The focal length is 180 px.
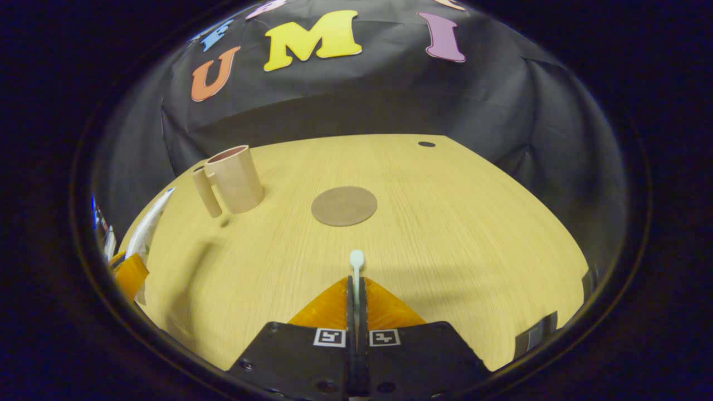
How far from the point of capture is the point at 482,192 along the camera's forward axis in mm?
247

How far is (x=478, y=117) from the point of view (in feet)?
1.529

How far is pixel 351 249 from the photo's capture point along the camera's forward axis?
173mm

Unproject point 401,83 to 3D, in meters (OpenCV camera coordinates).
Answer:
(0.141, -0.447, 0.439)

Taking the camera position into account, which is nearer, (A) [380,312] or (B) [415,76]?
(A) [380,312]

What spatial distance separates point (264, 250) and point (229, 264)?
0.049 m

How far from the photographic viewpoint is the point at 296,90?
1.516 feet

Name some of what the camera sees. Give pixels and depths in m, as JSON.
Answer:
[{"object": "slim pale toothbrush", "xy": [355, 262], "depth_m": 0.149}, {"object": "light wooden desktop", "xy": [473, 223], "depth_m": 0.190}]

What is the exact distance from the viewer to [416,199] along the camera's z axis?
0.241m

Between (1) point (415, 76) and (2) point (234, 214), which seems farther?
(1) point (415, 76)

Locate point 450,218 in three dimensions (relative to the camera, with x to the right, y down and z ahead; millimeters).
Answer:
(116, 18, 203)

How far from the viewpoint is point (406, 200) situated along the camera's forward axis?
23.9 centimetres

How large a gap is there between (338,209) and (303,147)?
0.363m

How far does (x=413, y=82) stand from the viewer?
43.0 cm

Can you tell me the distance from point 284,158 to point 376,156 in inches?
9.34

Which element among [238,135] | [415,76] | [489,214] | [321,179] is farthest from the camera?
[238,135]

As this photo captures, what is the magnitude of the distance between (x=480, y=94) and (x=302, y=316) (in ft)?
2.523

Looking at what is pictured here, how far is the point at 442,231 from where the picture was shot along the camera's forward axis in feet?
0.609
